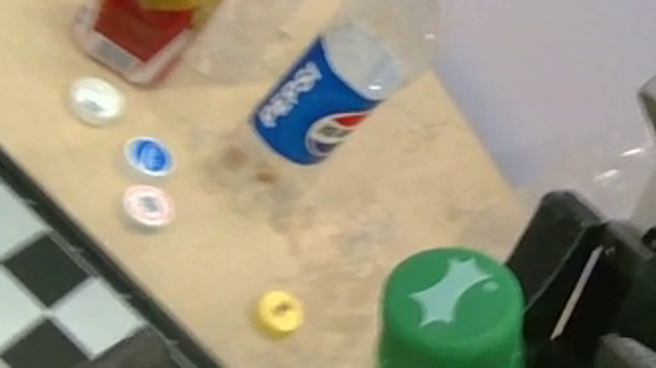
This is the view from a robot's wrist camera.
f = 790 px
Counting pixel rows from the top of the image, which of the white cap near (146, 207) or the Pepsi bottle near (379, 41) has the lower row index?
the Pepsi bottle

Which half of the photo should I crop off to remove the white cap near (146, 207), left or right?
left

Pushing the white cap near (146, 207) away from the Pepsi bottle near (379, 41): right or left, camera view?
left

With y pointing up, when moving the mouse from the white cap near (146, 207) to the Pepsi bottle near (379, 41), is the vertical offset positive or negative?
positive

